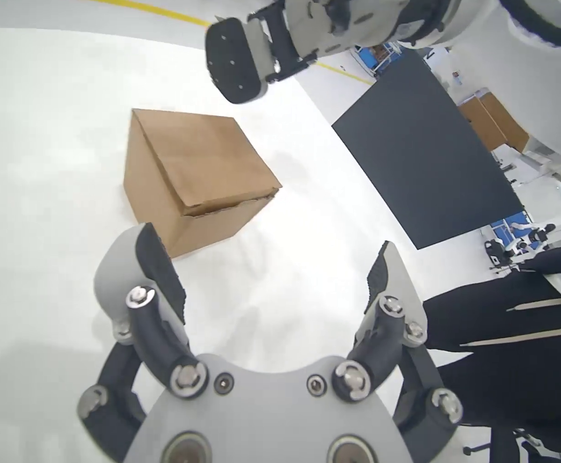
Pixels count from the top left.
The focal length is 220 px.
Query: From the surface at (85, 305), how far is the carton at (199, 170)?
(A) 121 mm (B) 244 mm
Result: A
Query: Which is the closer of the two, the carton at (199, 170) or the surface at (417, 232)?
(A) the surface at (417, 232) (B) the carton at (199, 170)
Result: B
Query: For this photo, is the surface at (140, 88) or the surface at (389, 298) closer to the camera?
(A) the surface at (140, 88) (B) the surface at (389, 298)
Result: B
Query: Give me the range from the camera to the surface at (412, 277).
(A) 299 mm (B) 443 mm
Result: B
Query: What depth does the camera see the surface at (85, 305) at?
(A) 241 mm (B) 427 mm (C) 136 mm
Result: C
Query: Is the distance from the camera to the surface at (500, 140) smaller than the distance from the camera to the surface at (331, 290)?
(A) Yes (B) No
Result: B
Query: Please estimate how far the surface at (412, 277) lies from the surface at (500, 140).
(A) 1514 mm (B) 783 mm
Result: B
